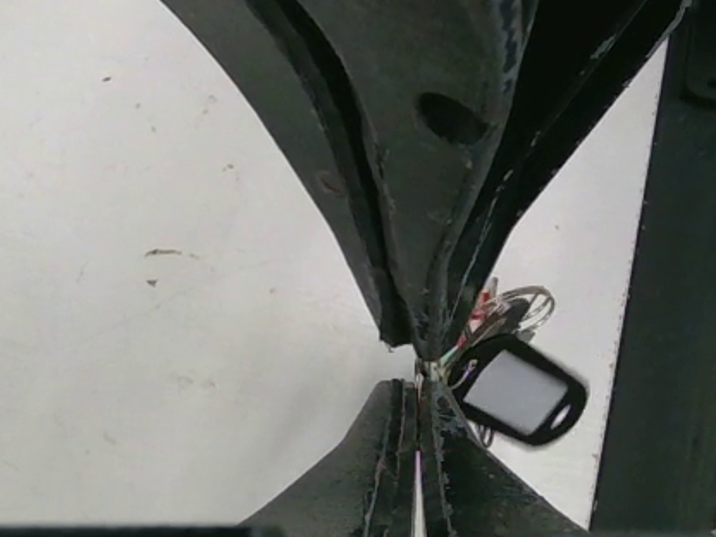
Q: Does the surface at (222, 45) lie farther from the camera than the surface at (124, 472)?
A: No
Q: From the camera's point of view, which is nearer: the surface at (603, 302) or the surface at (424, 24)?
A: The surface at (424, 24)
Q: What distance is the surface at (388, 185) from the camera at in centimetres?
A: 10.1cm
Q: Let me check the distance from the surface at (124, 472) to the surface at (470, 499). (in centimetres)
A: 30.2cm
Q: What's the camera's distance to the surface at (470, 499) in centimetres?
A: 8.4cm
Q: Tell me how far into the scene the surface at (386, 465) sits, measured from the camera. (in centimetres)
A: 9.6cm
Q: I'm wondering how far the surface at (424, 24) is from the surface at (222, 45). (in centimetres)
A: 3.4cm
